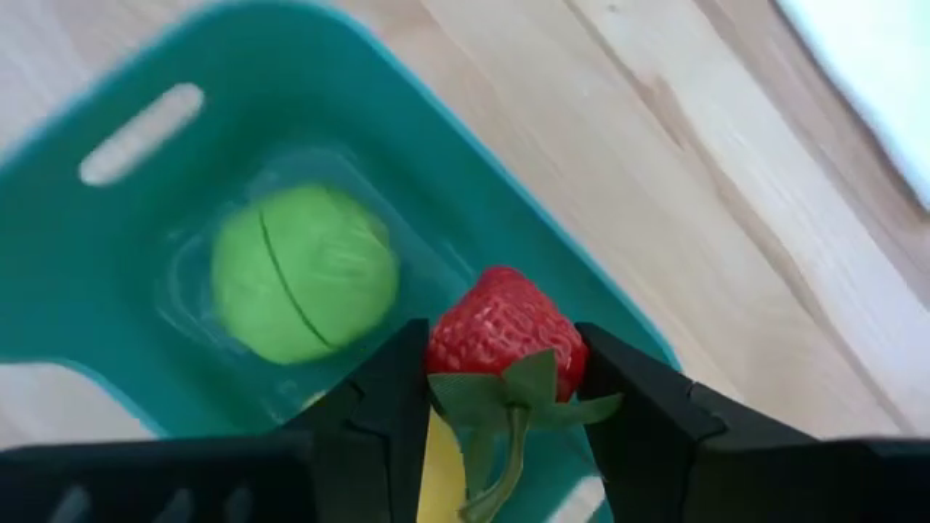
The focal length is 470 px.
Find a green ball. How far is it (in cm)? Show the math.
Pixel: (304, 272)
Endpoints: (218, 315), (386, 231)
Span in pixels = sqrt((386 - 218)^2 + (315 - 231)^2) = 188 px
True span: about 4.9 cm
Distance from the camera = focal length * true span / span in pixels = 470 * 4.9 / 188 = 12.2 cm
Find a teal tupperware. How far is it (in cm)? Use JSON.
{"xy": [87, 314], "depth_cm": 11.8}
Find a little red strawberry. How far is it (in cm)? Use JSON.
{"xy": [503, 330], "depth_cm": 8.2}
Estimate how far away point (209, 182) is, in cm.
14.0
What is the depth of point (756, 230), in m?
0.191
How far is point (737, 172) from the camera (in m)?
0.191
